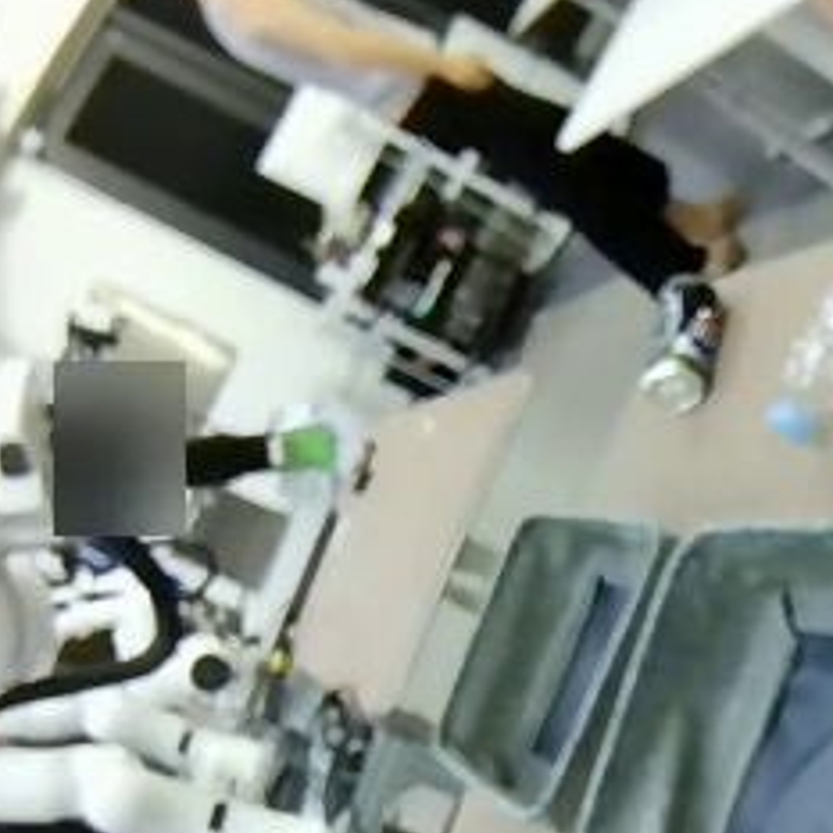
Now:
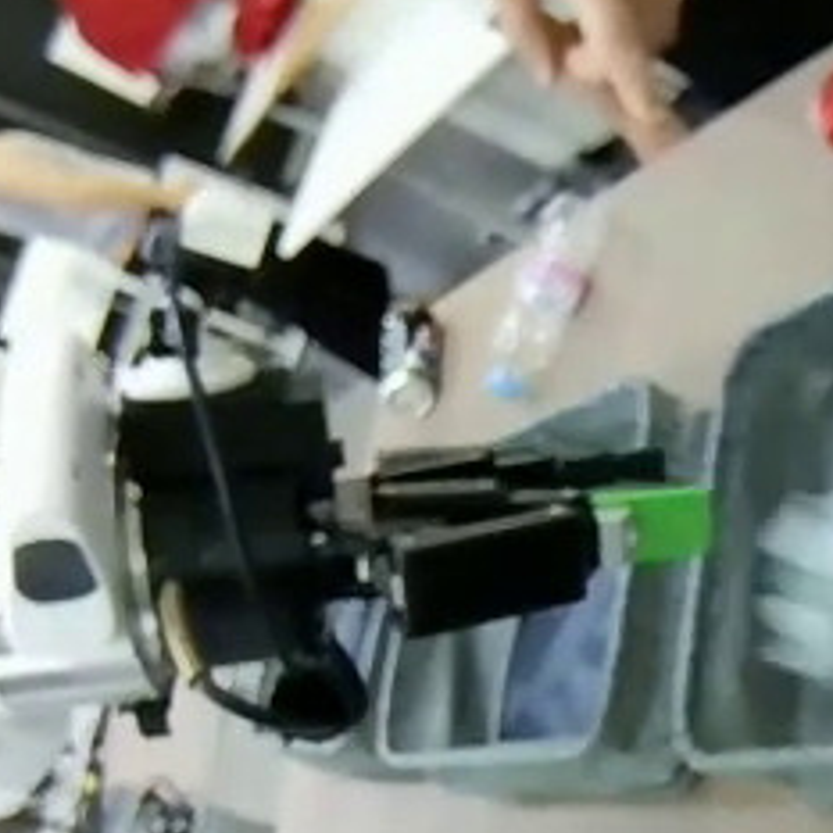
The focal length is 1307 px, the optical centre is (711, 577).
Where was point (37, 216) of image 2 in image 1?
[308, 65]
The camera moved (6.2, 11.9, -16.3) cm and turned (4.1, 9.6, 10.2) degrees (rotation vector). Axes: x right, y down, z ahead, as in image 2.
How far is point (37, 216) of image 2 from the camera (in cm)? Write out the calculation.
In image 1: (308, 65)
Lens distortion: too large to triangulate
Estimated depth: about 326.6 cm
